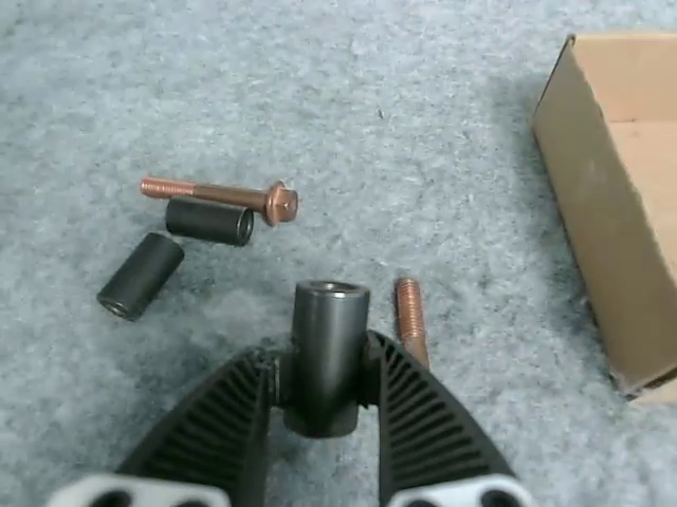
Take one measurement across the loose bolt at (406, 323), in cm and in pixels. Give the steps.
Real span ≈ 1.0 cm
Edges: (397, 325), (423, 322)
Span in the image = √((423 − 397)² + (325 − 322)²) = 26 px
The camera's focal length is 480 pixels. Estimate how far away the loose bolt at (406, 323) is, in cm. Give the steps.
Depth = focal length × real span ÷ span in the image = 480 × 1.0 ÷ 26 = 18.5 cm
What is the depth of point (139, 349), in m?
0.18
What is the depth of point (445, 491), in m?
0.07
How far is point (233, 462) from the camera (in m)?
0.08
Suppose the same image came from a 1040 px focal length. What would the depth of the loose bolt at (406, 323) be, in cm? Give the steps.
Depth = focal length × real span ÷ span in the image = 1040 × 1.0 ÷ 26 = 40.0 cm
